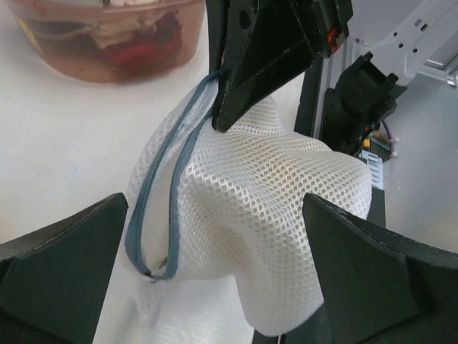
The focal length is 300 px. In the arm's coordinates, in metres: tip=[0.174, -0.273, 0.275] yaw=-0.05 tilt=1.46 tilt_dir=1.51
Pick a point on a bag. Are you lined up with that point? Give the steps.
Bag: at (216, 197)
Going straight down, the gripper lands at: (203, 235)
Error right in the picture ≈ 0.004 m
Error up in the picture ≈ 0.013 m
Picture right, in the arm's axes = (cos(yaw), sin(yaw)) = (cos(-0.05), sin(-0.05)) = (0.999, -0.050)
Picture up, in the arm's axes = (-sin(yaw), cos(yaw)) = (0.050, 0.999)
Move = error right × picture right + error up × picture up = 0.004 × (0.999, -0.050) + 0.013 × (0.050, 0.999) = (0.005, 0.013) m
New position = tip + move = (0.174, -0.273) + (0.005, 0.013) = (0.179, -0.260) m
Distance to move = √(0.005² + 0.013²) = 0.014 m
Lined up (within 0.02 m)? 0.014 < 0.02, so yes
